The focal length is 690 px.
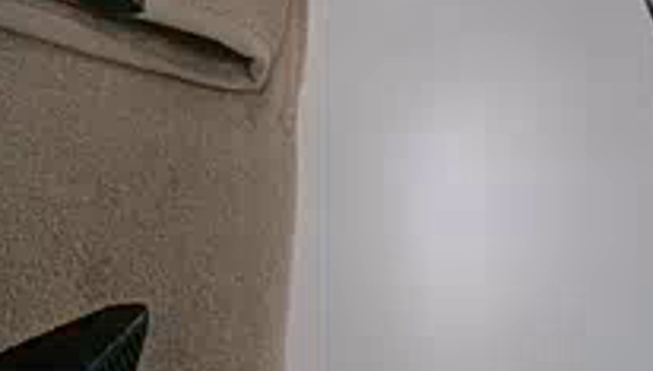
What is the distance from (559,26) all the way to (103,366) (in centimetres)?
47.8

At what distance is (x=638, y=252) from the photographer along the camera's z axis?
0.437 m

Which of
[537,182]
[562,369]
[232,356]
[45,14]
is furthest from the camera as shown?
[537,182]

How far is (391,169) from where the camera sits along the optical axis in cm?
37.5

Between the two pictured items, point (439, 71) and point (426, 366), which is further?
point (439, 71)

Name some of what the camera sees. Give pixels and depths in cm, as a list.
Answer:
- towel (71,191): 27.9 cm

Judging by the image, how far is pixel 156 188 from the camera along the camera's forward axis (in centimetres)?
29.4

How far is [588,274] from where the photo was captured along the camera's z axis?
0.403 meters

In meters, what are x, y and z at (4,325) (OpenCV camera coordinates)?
(-0.108, 0.047, 0.248)

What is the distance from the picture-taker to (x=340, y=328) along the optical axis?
311 millimetres

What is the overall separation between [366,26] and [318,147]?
110mm

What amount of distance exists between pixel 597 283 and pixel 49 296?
29.9 cm

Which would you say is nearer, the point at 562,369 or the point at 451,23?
the point at 562,369

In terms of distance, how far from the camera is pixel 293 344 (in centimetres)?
29.6

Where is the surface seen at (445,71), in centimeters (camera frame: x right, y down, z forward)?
(7.9, -7.5, 44.4)

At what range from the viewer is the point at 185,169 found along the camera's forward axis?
11.98 inches

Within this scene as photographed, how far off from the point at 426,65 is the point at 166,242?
0.734 ft

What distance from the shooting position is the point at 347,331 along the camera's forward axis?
12.25 inches
